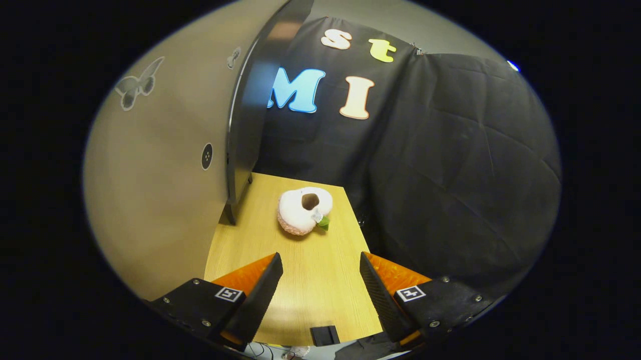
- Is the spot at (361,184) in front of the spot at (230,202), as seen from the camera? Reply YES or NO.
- NO
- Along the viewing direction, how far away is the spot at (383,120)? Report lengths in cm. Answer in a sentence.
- The depth is 80.5 centimetres.
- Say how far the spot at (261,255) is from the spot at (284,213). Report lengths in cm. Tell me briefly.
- Just about 14.3 centimetres.
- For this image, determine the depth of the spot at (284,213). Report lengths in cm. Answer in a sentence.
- I'd estimate 40.6 centimetres.
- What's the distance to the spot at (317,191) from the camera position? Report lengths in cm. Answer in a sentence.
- It's 51.9 centimetres away.
